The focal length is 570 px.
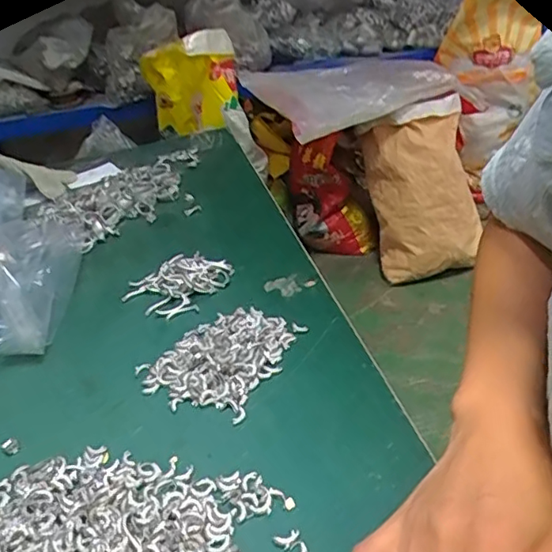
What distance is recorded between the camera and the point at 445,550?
243 millimetres

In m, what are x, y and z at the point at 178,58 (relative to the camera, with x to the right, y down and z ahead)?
(-0.263, -0.586, 1.521)

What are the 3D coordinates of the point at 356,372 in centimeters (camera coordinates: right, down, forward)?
(5.8, 7.0, 41.0)

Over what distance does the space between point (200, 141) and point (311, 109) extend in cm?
74.7

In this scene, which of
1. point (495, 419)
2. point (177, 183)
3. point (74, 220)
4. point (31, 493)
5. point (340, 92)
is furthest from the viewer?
point (340, 92)

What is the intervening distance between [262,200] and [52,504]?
0.41 m

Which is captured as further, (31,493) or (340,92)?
(340,92)

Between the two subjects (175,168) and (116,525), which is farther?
(175,168)

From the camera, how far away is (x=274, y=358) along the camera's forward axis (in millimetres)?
428

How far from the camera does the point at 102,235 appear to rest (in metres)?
0.63

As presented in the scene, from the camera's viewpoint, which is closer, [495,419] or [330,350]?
[495,419]

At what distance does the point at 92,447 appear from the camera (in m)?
0.38

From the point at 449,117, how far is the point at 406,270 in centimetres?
46.7

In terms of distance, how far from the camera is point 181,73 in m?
1.53

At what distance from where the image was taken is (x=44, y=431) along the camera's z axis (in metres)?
0.40

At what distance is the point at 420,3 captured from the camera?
1.92m

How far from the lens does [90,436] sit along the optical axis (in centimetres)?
38.7

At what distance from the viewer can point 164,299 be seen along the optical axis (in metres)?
0.51

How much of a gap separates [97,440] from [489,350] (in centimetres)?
26.2

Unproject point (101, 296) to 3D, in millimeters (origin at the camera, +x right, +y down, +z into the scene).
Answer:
(-163, 19, 530)

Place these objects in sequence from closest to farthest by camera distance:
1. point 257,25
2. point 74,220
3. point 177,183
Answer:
point 74,220 → point 177,183 → point 257,25

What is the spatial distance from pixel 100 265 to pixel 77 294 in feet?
0.20

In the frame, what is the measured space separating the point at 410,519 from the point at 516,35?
185.5 cm
